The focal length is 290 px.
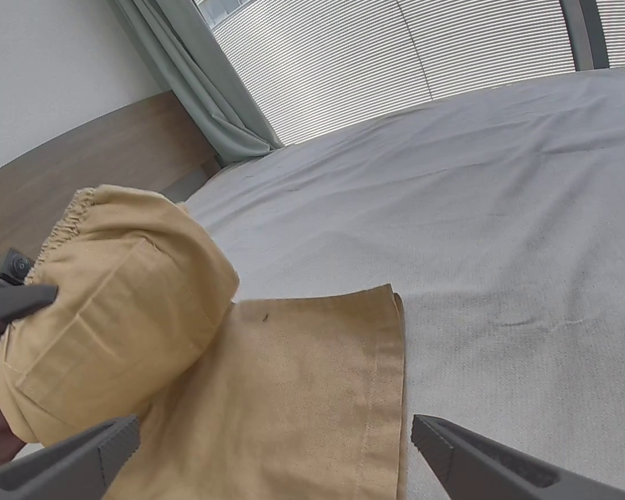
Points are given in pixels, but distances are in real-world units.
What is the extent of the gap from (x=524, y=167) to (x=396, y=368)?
337mm

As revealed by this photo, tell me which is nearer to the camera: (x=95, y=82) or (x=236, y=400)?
(x=236, y=400)

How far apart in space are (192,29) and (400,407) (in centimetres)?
141.8

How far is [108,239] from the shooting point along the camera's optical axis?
170 mm

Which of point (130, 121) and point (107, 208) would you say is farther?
point (130, 121)

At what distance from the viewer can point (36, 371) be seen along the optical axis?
111 mm

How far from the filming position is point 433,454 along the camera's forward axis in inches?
2.97

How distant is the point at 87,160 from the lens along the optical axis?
0.860 metres

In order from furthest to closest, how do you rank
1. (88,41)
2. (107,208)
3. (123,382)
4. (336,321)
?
(88,41), (336,321), (107,208), (123,382)

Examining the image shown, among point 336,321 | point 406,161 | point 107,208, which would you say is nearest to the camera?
point 107,208

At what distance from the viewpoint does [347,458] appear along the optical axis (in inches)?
6.24

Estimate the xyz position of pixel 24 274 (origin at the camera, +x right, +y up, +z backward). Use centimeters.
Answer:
(-24.2, -1.7, -17.9)

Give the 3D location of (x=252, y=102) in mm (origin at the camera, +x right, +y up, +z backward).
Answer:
(-244, 637, -1184)

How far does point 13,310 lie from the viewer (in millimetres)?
123

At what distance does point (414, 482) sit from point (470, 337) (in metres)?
0.106

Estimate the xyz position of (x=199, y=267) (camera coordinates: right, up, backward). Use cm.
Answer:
(-8.4, -1.2, -20.8)

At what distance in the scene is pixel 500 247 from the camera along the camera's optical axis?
256 mm

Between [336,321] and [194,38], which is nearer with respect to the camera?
[336,321]

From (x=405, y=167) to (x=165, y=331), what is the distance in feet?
1.528

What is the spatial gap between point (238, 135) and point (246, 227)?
0.827 meters

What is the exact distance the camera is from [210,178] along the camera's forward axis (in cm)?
135.5

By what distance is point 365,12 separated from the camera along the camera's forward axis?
0.937 meters

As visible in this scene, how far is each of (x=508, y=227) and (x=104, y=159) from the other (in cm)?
120.7
